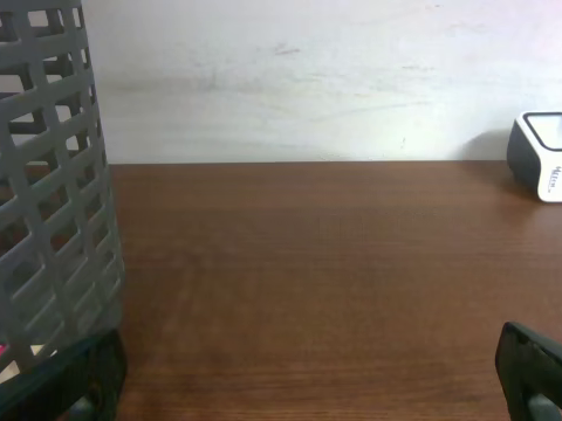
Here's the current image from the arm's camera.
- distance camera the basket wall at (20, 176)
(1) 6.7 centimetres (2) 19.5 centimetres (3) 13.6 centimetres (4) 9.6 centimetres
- 2
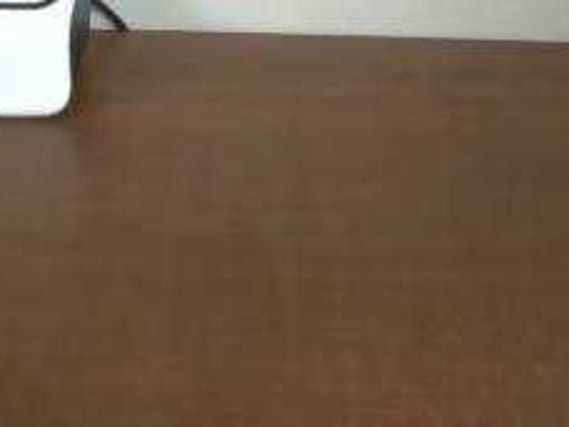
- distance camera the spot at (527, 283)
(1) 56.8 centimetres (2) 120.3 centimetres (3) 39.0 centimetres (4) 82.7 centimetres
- 3
